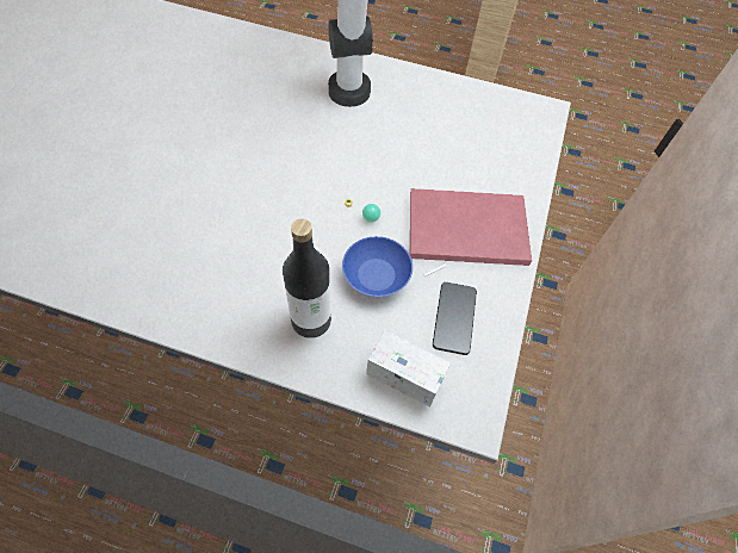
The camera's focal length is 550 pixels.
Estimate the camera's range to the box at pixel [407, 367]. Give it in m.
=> Approx. 0.924 metres.
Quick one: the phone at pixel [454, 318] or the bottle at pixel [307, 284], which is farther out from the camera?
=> The phone.
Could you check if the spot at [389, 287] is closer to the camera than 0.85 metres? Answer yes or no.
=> No.
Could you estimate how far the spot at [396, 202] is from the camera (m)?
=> Approx. 1.195 metres.
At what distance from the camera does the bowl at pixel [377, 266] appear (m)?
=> Approx. 1.104 metres.
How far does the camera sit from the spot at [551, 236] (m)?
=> Approx. 2.140 metres.
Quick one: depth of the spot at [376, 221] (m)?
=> Approx. 1.149 metres.
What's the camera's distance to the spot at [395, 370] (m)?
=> Approx. 0.921 metres.
